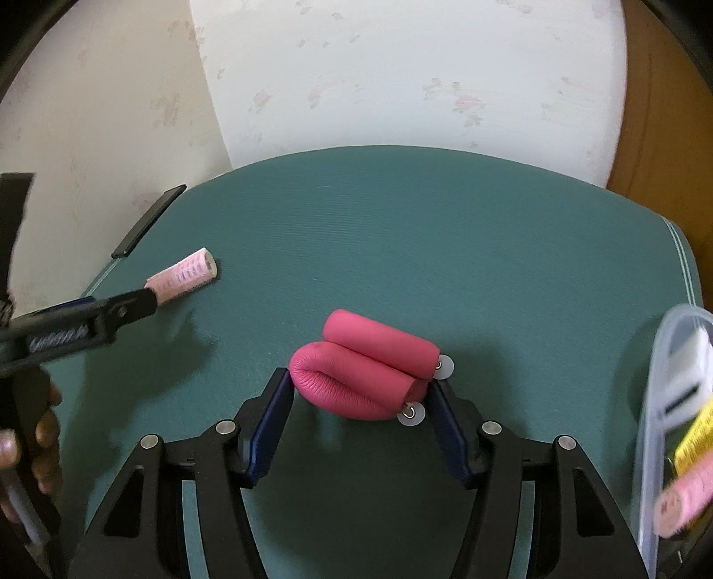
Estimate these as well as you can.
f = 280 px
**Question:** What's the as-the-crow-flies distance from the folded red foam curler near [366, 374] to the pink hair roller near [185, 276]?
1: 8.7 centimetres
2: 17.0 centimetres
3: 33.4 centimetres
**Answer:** 2

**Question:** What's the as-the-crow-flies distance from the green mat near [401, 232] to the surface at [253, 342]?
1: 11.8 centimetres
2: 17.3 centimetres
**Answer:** 1

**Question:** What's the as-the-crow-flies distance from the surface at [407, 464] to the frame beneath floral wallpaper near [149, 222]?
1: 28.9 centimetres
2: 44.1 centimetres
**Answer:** 2

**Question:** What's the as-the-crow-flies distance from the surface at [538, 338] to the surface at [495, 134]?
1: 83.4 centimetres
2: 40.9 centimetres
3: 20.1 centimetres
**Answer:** 2

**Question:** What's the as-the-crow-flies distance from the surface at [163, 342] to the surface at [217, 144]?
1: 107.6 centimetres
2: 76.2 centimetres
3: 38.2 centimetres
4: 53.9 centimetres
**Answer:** 4

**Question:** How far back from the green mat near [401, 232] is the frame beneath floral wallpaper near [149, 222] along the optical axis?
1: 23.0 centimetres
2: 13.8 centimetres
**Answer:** 2

